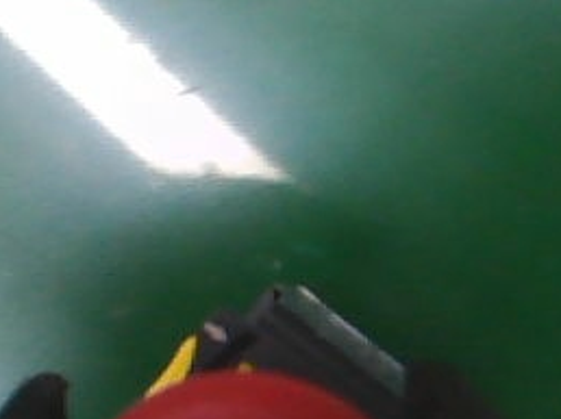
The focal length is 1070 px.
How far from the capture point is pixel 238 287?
211 millimetres

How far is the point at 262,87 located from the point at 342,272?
0.040 m

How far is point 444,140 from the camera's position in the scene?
0.212 m

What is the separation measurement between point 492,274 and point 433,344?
0.058ft

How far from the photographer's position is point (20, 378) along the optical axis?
0.210 m

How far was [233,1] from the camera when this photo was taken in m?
0.210

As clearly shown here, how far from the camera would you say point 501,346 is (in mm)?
212

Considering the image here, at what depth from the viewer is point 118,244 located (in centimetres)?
20.9

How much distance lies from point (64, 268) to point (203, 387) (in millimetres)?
109

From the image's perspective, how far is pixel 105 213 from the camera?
8.18 inches

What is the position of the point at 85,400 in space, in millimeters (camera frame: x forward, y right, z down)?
(210, -38, 37)

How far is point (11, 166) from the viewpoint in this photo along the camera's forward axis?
0.677 ft

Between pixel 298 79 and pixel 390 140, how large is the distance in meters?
0.022

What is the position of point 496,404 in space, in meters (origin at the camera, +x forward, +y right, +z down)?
(0.211, 0.042, 0.038)

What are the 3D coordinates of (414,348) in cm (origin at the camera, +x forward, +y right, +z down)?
(21.2, 2.6, 2.7)

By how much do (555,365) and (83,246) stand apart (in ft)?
0.309

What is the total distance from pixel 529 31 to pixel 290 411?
0.134m

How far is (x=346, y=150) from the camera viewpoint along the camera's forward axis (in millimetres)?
212
